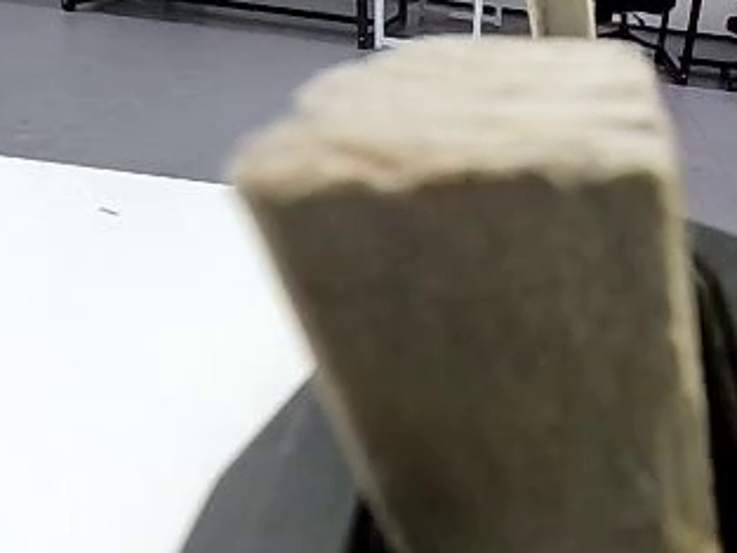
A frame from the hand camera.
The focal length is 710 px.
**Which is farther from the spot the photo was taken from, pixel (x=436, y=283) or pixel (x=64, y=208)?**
pixel (x=64, y=208)

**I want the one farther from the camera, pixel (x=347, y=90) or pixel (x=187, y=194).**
pixel (x=187, y=194)

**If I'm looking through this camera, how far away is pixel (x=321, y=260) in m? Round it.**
0.06 m

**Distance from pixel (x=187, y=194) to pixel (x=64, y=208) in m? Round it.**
0.08 m

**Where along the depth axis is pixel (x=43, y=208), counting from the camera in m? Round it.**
0.56 m

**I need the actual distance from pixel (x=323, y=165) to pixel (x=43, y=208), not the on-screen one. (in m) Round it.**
0.56 m

